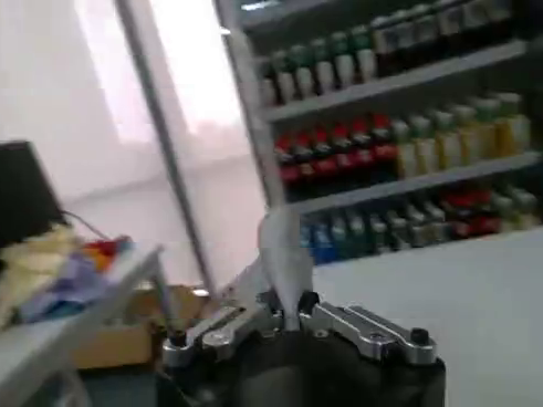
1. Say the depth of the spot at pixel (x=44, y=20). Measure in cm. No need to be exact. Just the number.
200
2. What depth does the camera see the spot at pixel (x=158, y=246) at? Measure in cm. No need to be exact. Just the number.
111
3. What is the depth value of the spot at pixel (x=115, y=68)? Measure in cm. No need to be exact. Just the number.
201
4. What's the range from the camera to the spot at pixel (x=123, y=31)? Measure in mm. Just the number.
1937
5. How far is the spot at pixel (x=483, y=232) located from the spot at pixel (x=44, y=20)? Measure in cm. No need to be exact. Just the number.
241
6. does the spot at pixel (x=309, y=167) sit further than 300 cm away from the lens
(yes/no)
No
